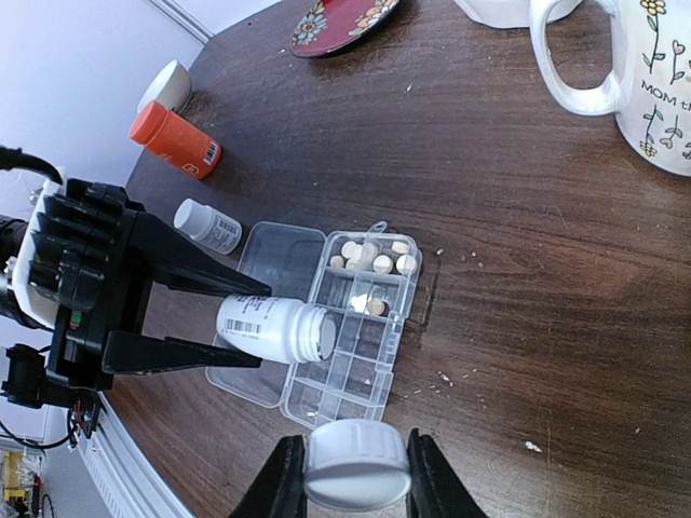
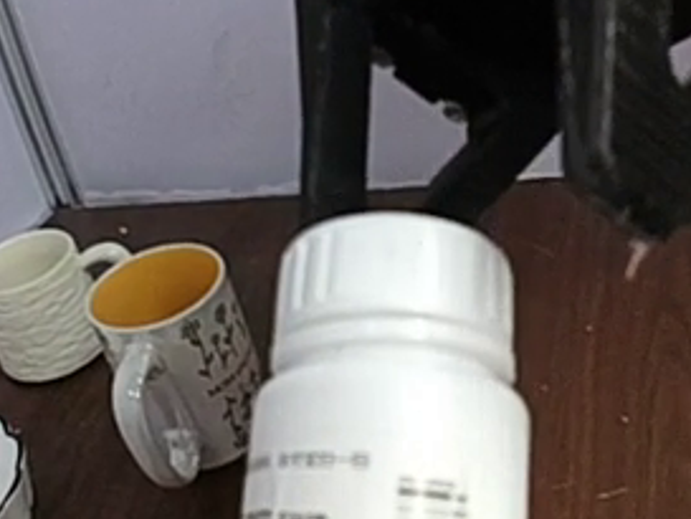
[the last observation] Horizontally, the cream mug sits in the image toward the left.
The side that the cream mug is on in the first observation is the right.
